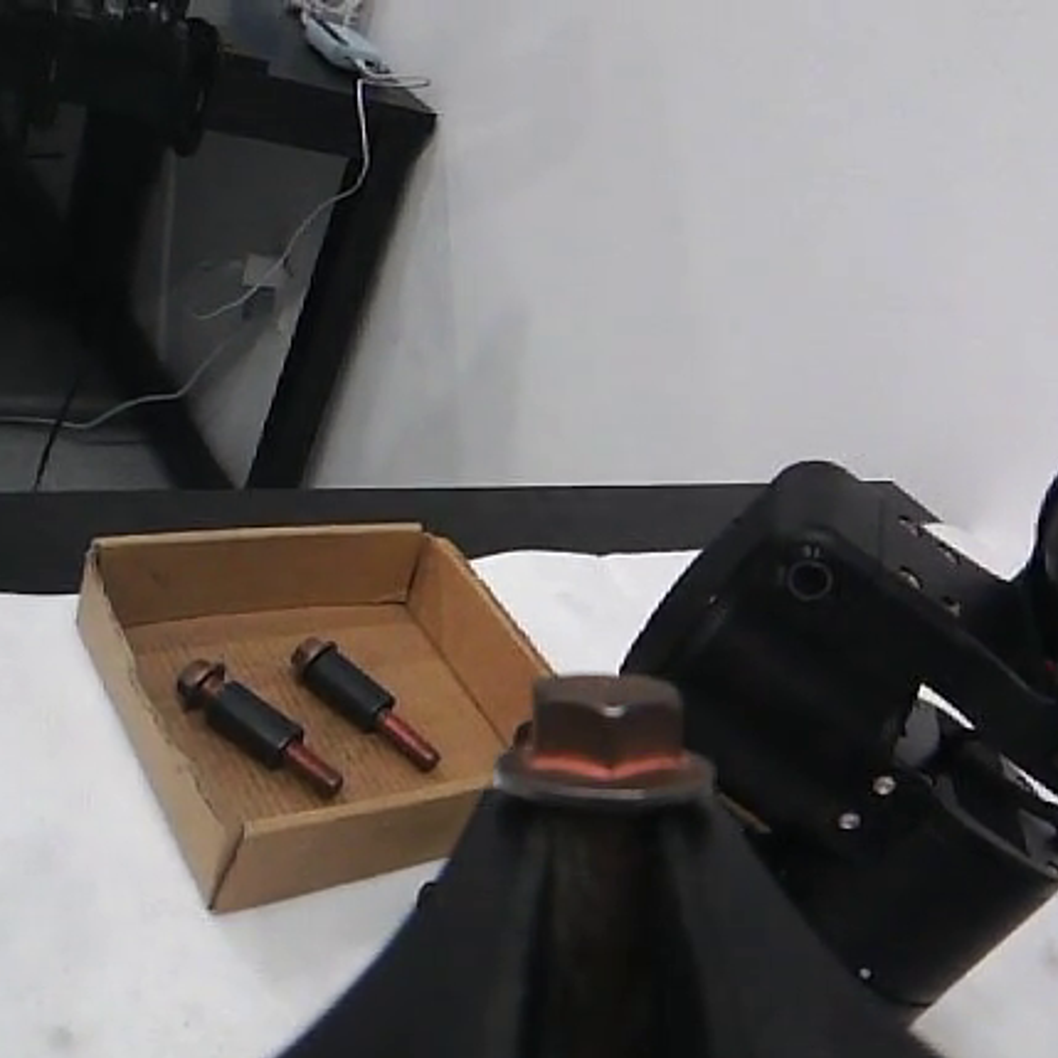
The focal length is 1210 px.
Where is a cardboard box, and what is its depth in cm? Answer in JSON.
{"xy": [314, 837], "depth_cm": 39.8}
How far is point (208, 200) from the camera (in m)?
1.719
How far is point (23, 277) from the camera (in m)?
2.066
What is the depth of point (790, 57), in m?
0.942
